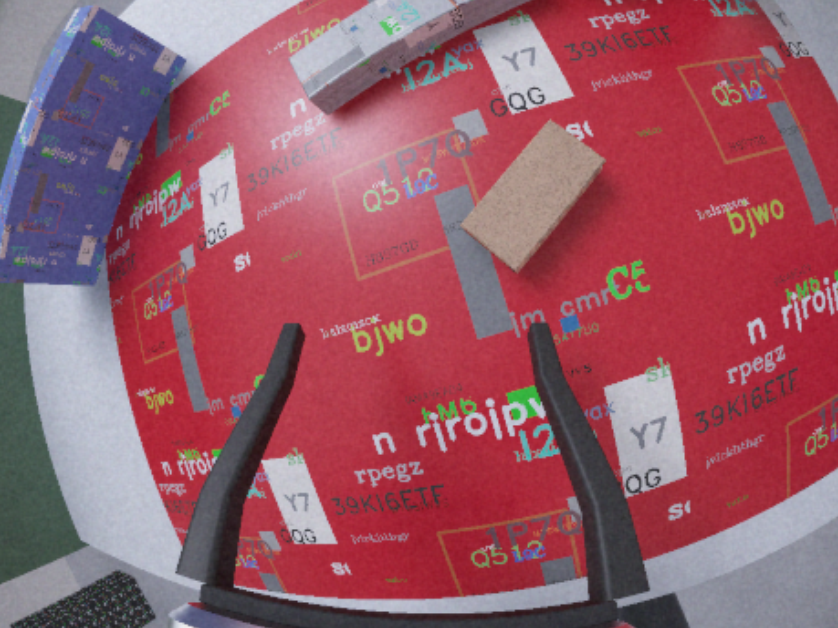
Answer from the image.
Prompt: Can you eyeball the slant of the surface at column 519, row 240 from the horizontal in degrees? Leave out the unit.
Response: 0

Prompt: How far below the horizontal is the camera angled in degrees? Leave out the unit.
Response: 74

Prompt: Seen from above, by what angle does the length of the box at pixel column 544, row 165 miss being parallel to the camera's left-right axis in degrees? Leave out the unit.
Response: 49

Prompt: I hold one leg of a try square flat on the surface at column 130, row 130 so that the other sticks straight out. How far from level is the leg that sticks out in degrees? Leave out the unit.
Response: 0

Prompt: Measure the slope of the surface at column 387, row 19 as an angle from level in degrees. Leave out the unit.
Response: 0

